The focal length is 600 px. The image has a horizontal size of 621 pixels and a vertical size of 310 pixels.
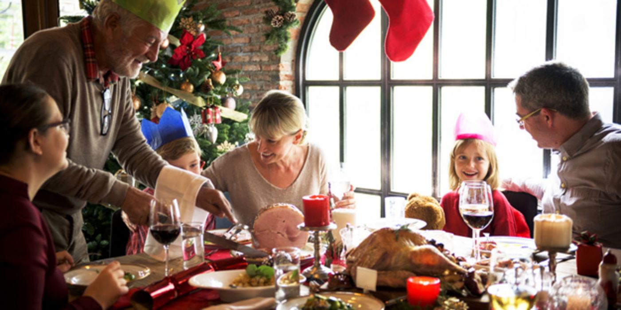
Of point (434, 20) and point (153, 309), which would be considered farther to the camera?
point (434, 20)

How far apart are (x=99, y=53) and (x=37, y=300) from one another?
134 cm

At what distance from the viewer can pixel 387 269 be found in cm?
156

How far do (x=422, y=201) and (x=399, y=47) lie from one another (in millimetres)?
703

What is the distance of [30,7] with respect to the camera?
4.61 m

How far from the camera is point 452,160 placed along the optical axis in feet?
9.70

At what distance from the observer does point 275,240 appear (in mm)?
2070

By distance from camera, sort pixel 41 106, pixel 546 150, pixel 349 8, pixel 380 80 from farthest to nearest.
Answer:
pixel 380 80
pixel 546 150
pixel 349 8
pixel 41 106

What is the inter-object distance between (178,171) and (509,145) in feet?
8.15

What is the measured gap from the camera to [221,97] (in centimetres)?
451

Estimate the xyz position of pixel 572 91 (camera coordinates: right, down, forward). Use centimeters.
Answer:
(108, -26, 246)

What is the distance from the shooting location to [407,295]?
1483 mm

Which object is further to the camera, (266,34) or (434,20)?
(266,34)

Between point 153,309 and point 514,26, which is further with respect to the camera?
point 514,26

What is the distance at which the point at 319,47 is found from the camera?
4.94m

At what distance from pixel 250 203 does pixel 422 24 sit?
3.77 ft

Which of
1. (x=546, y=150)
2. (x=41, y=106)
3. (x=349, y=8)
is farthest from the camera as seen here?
(x=546, y=150)

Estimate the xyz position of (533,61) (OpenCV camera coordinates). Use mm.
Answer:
(1393, -583, 3732)

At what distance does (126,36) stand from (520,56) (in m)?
2.53

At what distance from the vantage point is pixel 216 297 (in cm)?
159

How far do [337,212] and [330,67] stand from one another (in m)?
3.01

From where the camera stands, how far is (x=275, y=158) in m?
2.77

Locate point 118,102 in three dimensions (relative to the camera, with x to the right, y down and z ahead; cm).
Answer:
(-82, -22, 254)
